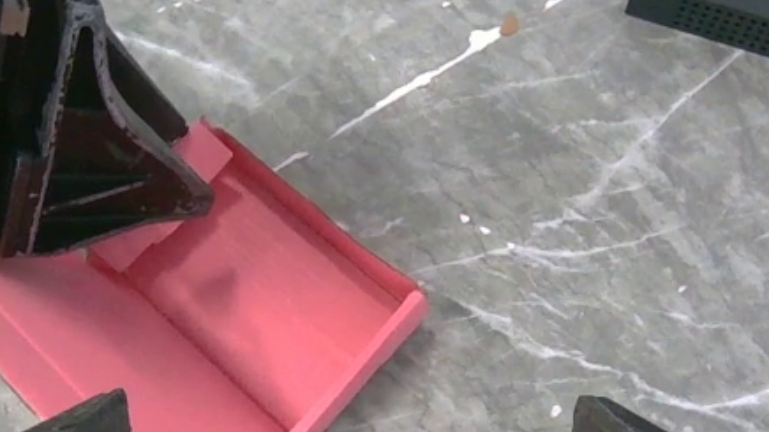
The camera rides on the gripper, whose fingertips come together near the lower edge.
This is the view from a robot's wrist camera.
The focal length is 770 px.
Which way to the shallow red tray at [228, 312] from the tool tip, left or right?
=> Left
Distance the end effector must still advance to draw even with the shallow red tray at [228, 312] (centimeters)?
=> 14.0 centimeters
